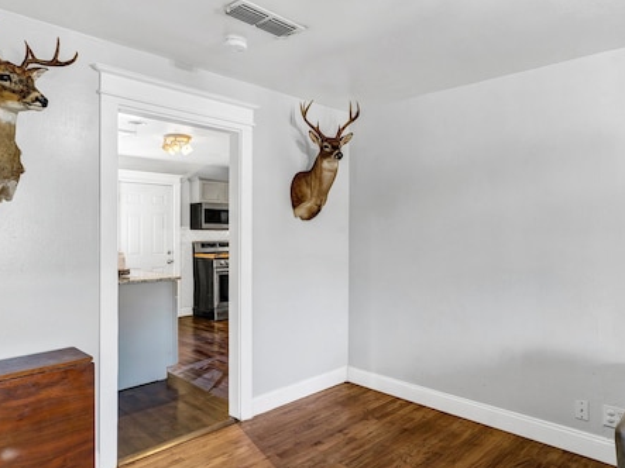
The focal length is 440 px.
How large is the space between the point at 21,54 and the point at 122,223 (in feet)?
14.2

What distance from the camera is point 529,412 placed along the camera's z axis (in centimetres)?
287

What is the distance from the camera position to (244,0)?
207 centimetres

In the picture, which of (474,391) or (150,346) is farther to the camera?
(150,346)

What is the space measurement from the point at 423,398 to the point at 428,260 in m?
1.10

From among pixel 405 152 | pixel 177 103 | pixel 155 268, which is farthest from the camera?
pixel 155 268

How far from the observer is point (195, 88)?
299 cm

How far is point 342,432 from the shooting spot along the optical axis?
3072mm

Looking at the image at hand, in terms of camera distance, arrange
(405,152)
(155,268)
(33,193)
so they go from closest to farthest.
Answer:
(33,193), (405,152), (155,268)

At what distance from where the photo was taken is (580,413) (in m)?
2.63

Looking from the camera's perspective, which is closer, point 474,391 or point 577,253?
point 577,253

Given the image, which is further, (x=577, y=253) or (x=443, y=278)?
(x=443, y=278)

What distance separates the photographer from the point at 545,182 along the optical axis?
278 cm

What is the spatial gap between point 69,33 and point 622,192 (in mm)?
3254

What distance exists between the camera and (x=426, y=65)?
2.82 metres

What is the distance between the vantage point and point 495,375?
3032 mm

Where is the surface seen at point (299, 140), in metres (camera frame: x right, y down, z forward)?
(-0.10, -0.79, 3.67)

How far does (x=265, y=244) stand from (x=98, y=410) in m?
1.51

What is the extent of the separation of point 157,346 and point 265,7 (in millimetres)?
3135

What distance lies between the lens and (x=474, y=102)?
3.12m

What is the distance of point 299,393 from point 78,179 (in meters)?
2.30

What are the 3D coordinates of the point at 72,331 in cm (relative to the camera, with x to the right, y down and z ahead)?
(-130, 53, 251)

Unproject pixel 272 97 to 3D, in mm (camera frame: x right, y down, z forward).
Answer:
(-303, -1074, 3471)
